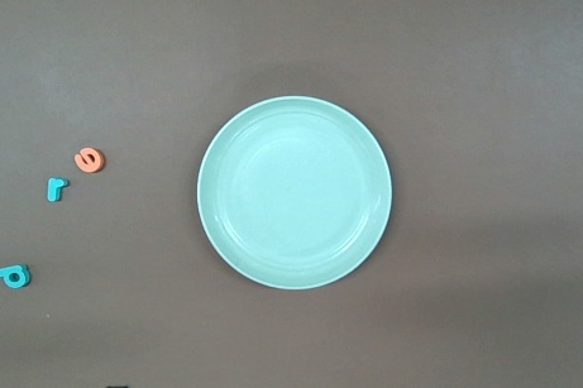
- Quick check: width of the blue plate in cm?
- about 19.8cm
